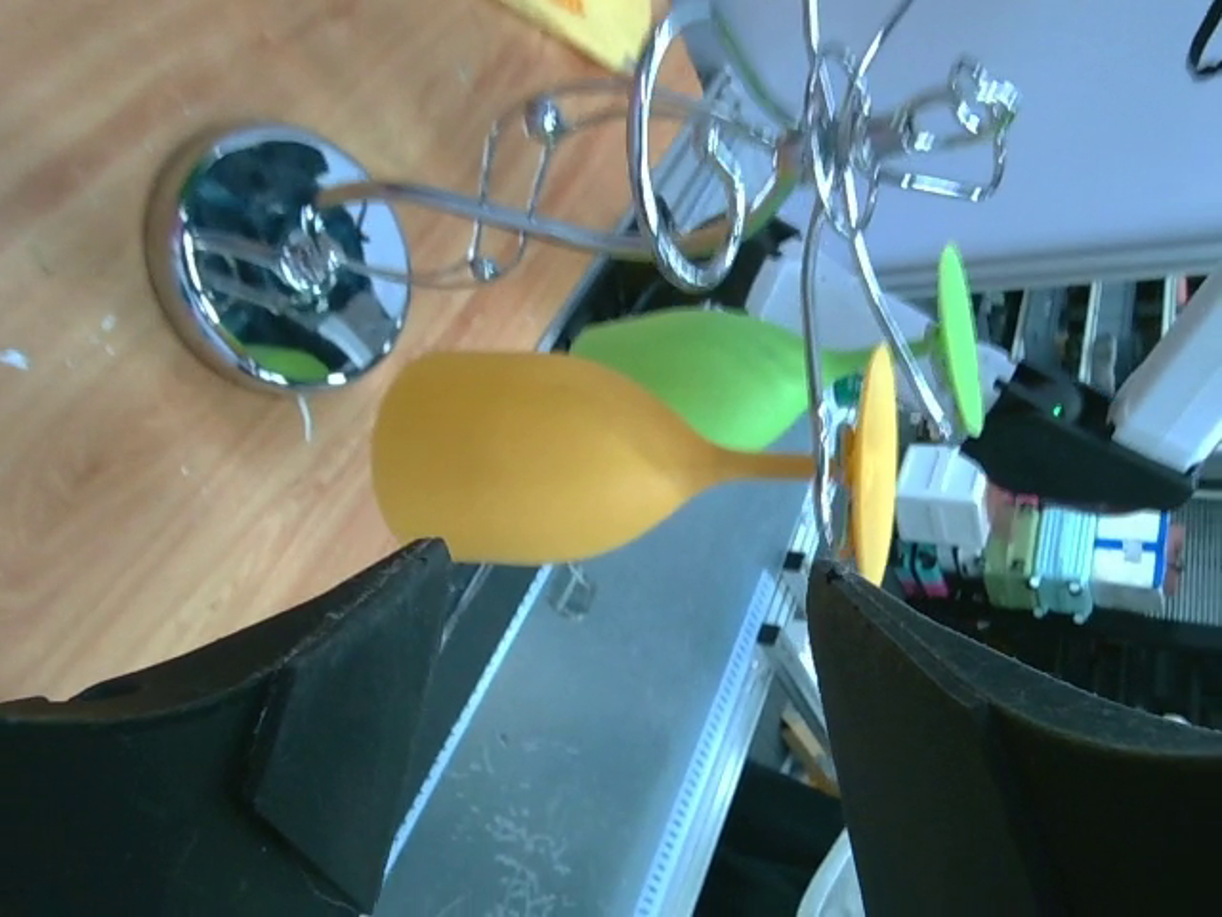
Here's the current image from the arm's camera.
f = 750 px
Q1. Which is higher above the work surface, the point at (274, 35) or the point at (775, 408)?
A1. It's the point at (775, 408).

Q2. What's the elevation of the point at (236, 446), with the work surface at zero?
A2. It's 0.0 inches up.

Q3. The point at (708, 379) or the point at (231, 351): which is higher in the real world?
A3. The point at (708, 379) is higher.

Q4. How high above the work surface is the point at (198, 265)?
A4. Its height is 0.8 inches.

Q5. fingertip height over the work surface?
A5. The drop is 12.5 inches.

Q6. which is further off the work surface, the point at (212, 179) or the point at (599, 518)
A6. The point at (599, 518) is higher.

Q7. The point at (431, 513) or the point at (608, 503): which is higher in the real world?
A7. The point at (608, 503) is higher.

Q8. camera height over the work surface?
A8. The camera is at 16.0 inches.

